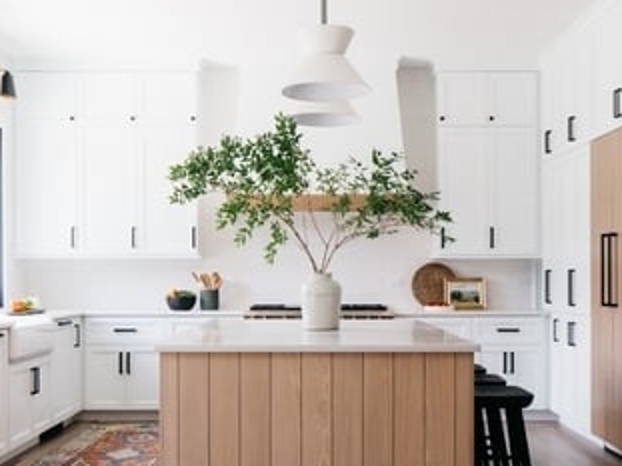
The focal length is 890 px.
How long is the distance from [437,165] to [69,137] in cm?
283

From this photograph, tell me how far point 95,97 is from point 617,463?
14.5 ft

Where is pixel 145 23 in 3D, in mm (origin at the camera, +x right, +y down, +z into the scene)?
(-1076, -1360, 5736)

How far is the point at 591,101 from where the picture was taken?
18.7 ft

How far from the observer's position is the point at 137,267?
279 inches

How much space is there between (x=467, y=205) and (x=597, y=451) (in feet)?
6.85

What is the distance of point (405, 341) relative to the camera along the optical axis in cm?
363

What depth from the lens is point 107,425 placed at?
21.0 feet

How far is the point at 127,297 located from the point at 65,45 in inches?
80.1

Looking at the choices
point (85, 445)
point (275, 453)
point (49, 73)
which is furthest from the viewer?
point (49, 73)

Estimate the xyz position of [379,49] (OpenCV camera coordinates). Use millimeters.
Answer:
(492, -1337, 6484)

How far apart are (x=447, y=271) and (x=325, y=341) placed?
3673 mm

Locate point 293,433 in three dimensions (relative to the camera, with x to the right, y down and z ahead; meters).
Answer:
(-0.07, 0.78, 3.49)

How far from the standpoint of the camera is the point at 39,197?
672 centimetres

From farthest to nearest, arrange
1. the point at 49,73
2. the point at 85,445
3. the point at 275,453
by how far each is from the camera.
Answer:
the point at 49,73, the point at 85,445, the point at 275,453

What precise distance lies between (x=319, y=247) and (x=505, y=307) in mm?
1547

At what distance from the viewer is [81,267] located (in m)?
7.07

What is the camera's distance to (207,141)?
7088mm

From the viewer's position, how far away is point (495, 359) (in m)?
6.70

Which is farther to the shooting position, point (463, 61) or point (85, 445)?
point (463, 61)

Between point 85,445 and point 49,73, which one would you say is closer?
point 85,445

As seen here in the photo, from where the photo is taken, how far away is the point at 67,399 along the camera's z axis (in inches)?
242

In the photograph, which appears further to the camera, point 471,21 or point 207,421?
point 471,21
